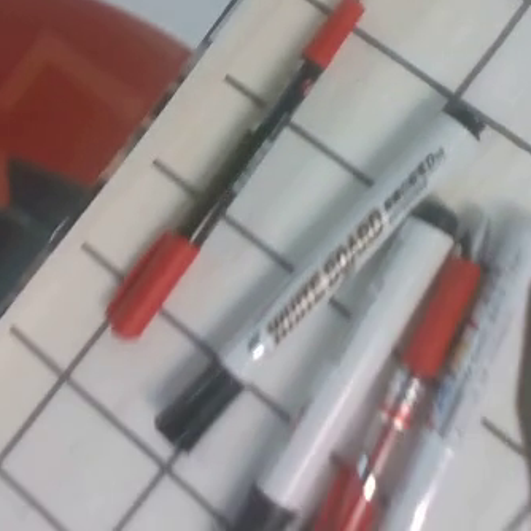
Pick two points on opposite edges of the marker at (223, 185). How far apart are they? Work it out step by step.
Physical size ≈ 14.2 cm
Edges: (113, 332), (360, 2)
Apparent size = sqrt((360 - 113)^2 + (332 - 2)^2) = 412 px
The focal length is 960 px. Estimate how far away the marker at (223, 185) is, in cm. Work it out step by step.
Distance = focal length * physical size / apparent size = 960 * 14.2 / 412 = 33.1 cm
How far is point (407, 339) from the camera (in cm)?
31.2
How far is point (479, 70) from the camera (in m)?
0.324
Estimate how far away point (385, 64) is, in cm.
33.2
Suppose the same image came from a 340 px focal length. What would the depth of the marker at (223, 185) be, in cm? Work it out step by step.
Distance = focal length * physical size / apparent size = 340 * 14.2 / 412 = 11.7 cm
